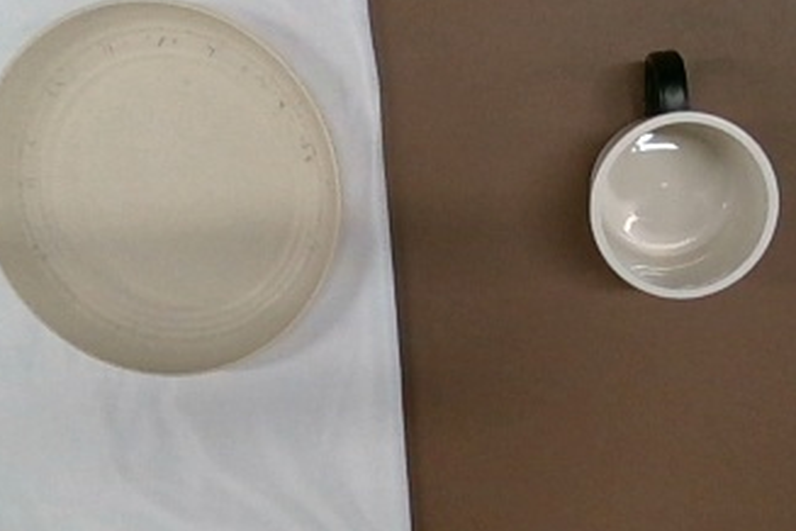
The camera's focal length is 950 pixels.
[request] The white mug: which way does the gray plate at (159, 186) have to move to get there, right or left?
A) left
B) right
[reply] B) right
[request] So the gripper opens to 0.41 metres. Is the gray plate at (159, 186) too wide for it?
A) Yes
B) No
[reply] B) No
